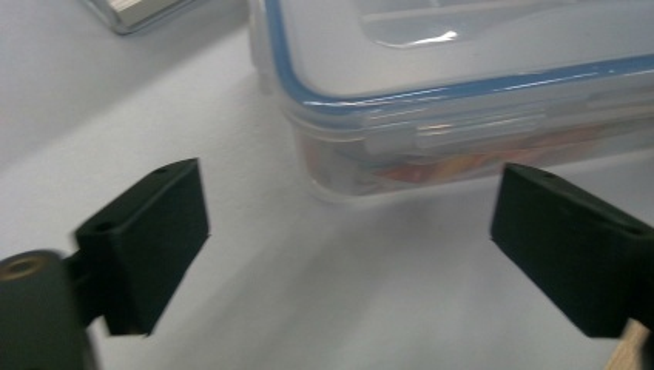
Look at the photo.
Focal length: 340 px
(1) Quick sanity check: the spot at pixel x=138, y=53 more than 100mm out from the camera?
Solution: yes
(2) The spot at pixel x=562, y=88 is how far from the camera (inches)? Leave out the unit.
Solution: 3.6
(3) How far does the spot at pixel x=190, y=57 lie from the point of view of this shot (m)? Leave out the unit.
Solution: 0.182
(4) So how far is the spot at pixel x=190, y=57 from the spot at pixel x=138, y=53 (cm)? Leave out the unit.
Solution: 3.0
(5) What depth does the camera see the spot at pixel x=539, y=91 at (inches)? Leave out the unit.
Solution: 3.6
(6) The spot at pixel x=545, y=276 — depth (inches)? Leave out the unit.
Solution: 3.1
